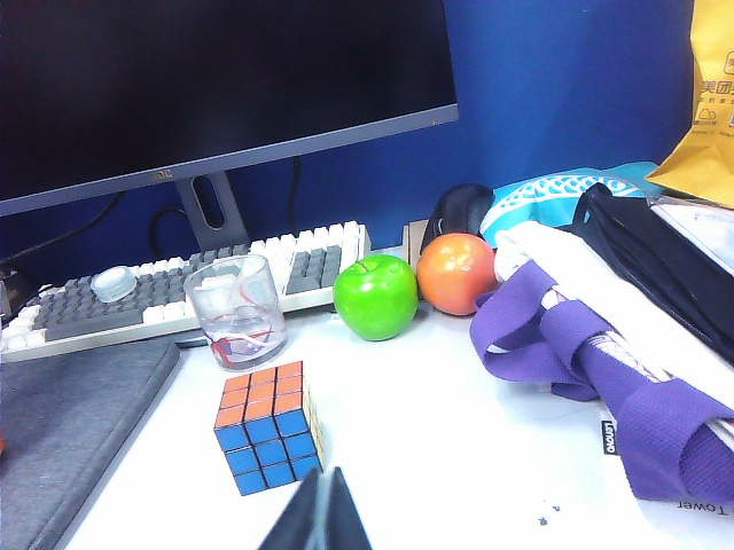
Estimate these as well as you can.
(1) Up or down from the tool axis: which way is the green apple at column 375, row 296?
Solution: down
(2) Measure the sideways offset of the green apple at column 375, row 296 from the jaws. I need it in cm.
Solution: 0.4 right
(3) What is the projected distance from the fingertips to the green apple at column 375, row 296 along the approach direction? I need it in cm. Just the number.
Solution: 32.3
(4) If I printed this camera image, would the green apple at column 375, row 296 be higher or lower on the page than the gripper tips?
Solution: higher
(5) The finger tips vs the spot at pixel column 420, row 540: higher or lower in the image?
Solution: higher
